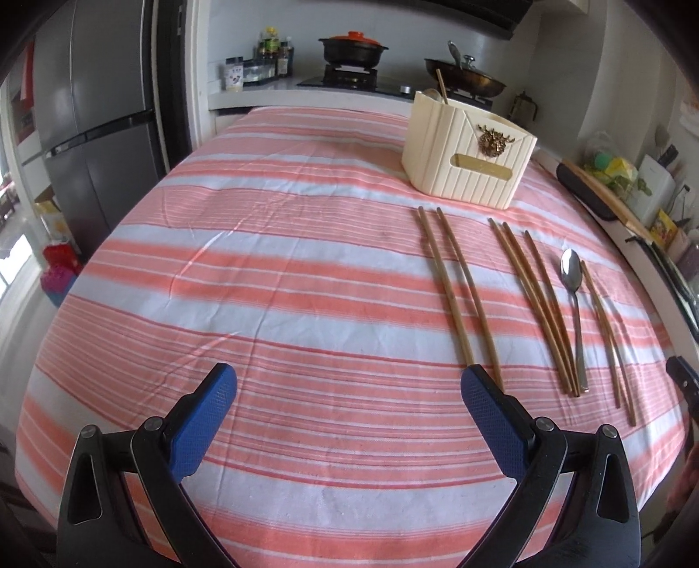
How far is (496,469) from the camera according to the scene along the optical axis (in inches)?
4.73

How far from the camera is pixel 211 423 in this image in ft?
0.264

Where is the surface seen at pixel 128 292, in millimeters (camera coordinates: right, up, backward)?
(-186, -3, -174)

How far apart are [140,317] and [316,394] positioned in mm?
147

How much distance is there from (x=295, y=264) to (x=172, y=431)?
169 mm

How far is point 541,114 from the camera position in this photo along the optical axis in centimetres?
78.4

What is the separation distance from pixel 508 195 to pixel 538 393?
0.283m

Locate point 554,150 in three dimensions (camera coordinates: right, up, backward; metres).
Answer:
(0.799, 0.535, -0.708)

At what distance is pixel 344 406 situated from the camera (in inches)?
5.76

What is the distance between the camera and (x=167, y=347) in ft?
0.499

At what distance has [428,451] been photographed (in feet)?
0.428

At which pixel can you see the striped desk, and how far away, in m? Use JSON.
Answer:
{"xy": [262, 280], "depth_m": 0.202}

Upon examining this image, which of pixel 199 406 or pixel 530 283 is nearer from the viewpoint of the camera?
pixel 199 406

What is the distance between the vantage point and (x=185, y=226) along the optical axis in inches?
9.24

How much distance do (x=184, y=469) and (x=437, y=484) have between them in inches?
5.07

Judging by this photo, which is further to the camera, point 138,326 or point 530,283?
point 530,283

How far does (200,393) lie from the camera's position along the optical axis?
0.081 meters

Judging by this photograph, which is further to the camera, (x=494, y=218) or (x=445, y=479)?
(x=494, y=218)
